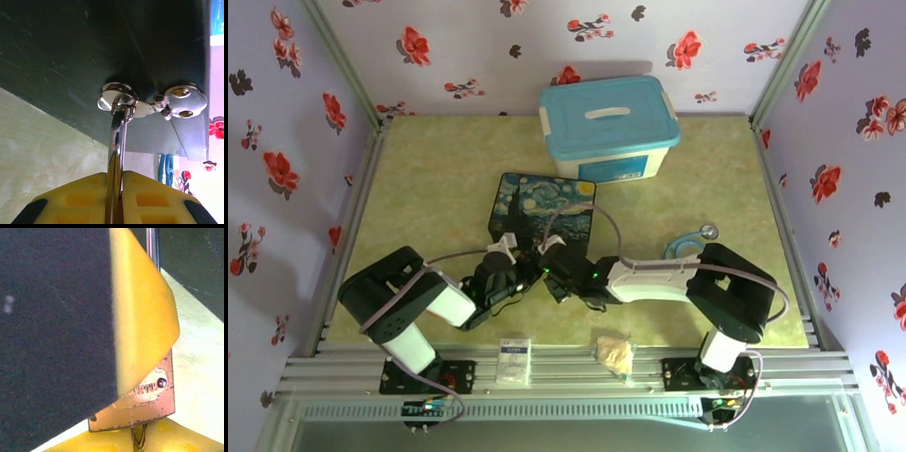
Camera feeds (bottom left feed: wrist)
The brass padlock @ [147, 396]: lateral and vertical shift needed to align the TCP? right 0.003 m, up 0.021 m
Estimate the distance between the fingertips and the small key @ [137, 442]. about 0.016 m
